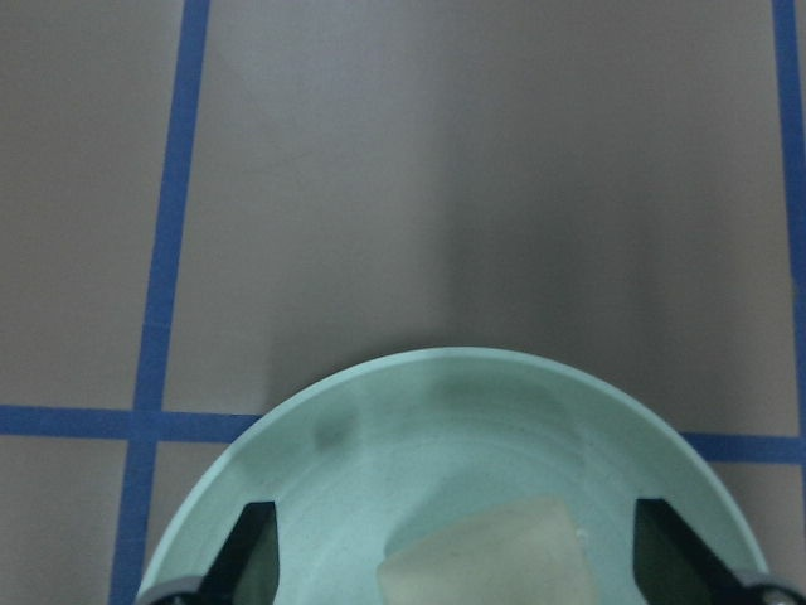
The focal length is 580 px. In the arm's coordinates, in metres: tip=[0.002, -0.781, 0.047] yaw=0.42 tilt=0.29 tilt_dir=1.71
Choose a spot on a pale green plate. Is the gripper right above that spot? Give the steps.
Pale green plate: at (407, 441)
Where the gripper would land: (436, 495)
Offset right in the picture ~ -0.009 m
Offset up in the picture ~ 0.018 m
Picture right, in the arm's axes = (cos(yaw), sin(yaw)) = (cos(0.42), sin(0.42)) = (0.913, 0.408)
Picture up, in the arm's axes = (-sin(yaw), cos(yaw)) = (-0.408, 0.913)
Move = offset right * picture right + offset up * picture up = -0.009 * (0.913, 0.408) + 0.018 * (-0.408, 0.913) = (-0.016, 0.013) m
Goal = tip + move = (0.002, -0.781) + (-0.016, 0.013) = (-0.014, -0.768) m
Distance to move = sqrt((-0.016)**2 + 0.013**2) = 0.021 m
Lined up (within 0.02 m)? 0.021 >= 0.02, so no
